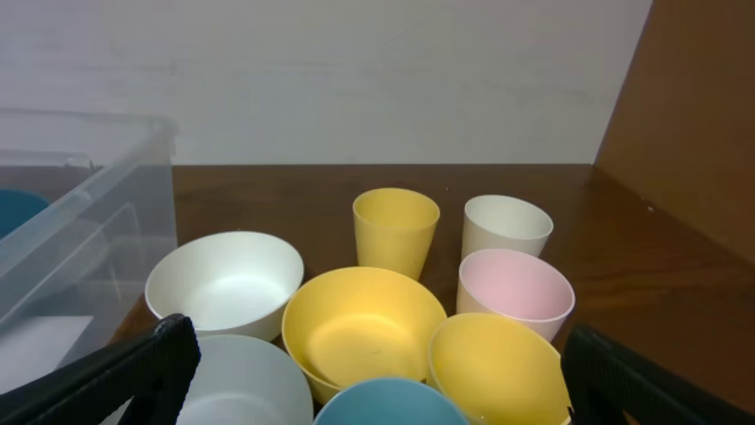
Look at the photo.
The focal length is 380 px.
### If an object sitting exactly at the photo's centre swapped places with the pink cup at [512, 285], which way would the pink cup at [512, 285] move, right or left?
1. left
2. right
1. left

### In this frame rotated by 180 degrees, is the light blue cup at [386, 400] to the left or right of the pink cup at [512, 285]?
1. left
2. right
2. right

### Say someone nudges the white bowl at [227, 281] straight toward the middle of the picture. Would it slide left or right?
1. left
2. right
2. right

